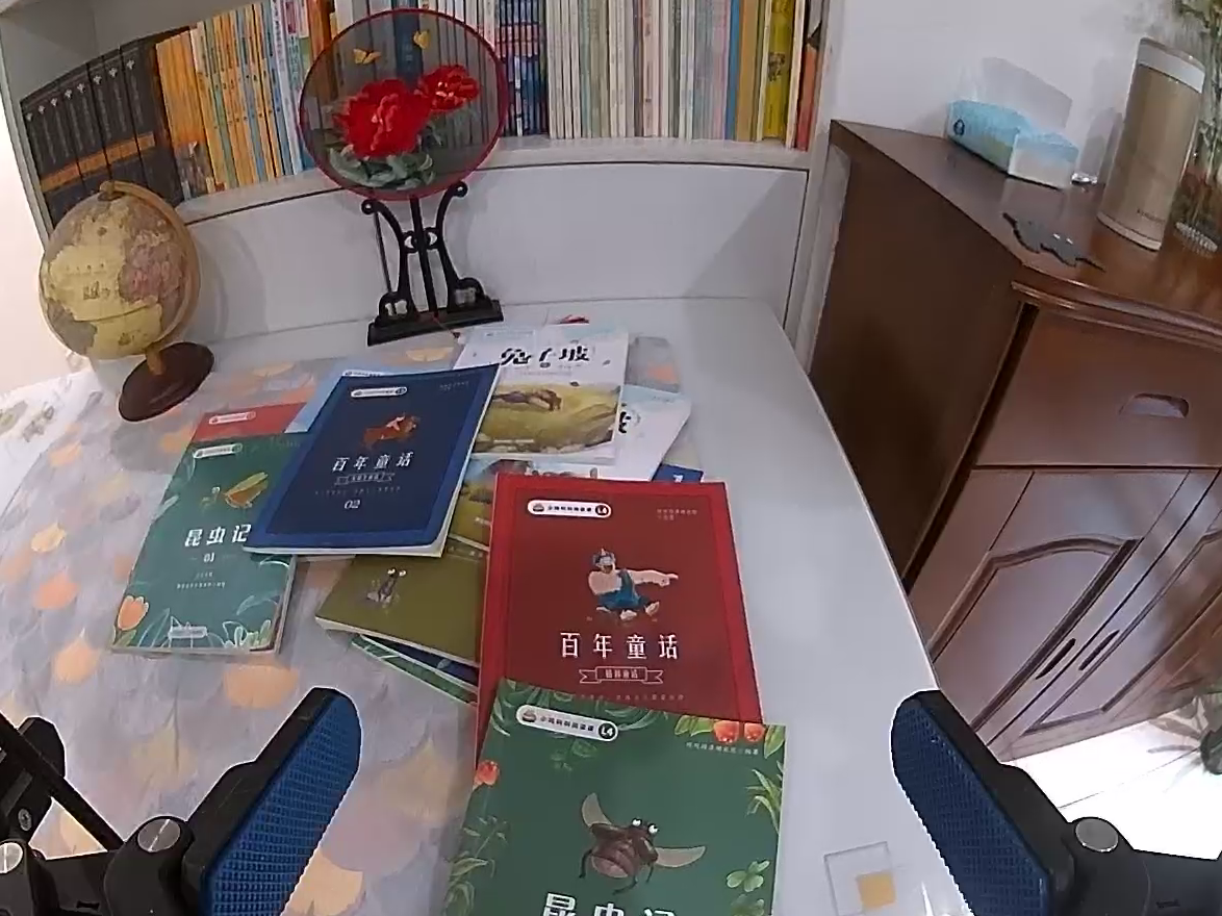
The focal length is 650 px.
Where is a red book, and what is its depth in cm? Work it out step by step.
Location: (611, 581)
Endpoints: (484, 605), (740, 591)
Apparent size = √((740 − 484)² + (605 − 591)²) = 256 px
Real size ≈ 16.3 cm
Distance from the camera = focal length × real size ÷ apparent size = 650 × 16.3 ÷ 256 = 41.4 cm
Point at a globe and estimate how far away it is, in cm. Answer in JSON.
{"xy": [120, 265], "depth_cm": 44.9}
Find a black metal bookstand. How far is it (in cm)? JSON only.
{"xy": [466, 303], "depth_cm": 67.7}
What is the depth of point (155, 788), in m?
0.307
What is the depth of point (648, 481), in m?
0.462
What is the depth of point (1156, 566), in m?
0.581
